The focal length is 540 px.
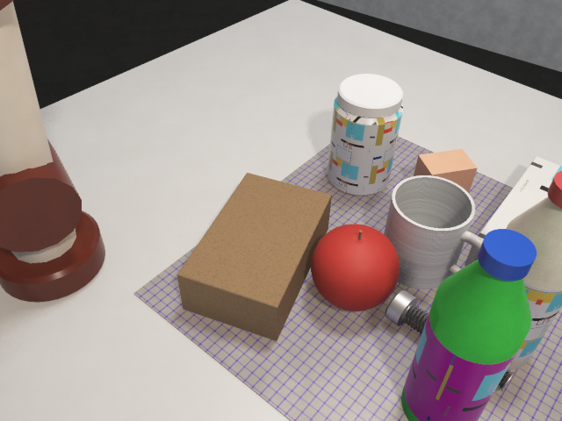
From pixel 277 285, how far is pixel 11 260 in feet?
0.837

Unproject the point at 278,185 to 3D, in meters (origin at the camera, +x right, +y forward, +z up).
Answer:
(-0.002, 0.571, 0.026)

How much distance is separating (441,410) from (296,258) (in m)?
0.176

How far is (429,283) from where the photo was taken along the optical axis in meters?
0.534

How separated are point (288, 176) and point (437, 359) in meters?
0.338

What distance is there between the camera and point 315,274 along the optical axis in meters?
0.494

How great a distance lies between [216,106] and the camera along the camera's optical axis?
0.775m

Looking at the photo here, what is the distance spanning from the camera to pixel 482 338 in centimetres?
33.6

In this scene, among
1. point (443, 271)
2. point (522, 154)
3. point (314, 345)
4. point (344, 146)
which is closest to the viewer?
point (314, 345)

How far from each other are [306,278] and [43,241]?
0.248 meters

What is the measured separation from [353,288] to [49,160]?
0.285m

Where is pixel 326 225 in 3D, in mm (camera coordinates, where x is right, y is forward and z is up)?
(48, 580, -16)

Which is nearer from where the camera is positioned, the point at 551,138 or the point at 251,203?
the point at 251,203

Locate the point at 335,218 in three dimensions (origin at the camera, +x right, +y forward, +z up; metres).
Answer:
(0.061, 0.610, -0.009)

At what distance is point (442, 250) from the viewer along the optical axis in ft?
1.642

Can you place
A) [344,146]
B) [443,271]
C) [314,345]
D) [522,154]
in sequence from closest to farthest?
[314,345], [443,271], [344,146], [522,154]

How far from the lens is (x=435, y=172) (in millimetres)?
587

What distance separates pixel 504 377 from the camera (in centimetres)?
44.6

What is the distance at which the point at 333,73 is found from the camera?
0.848 m

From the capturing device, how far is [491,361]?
0.348 m

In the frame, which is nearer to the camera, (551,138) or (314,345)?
(314,345)

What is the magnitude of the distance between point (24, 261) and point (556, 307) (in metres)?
0.464
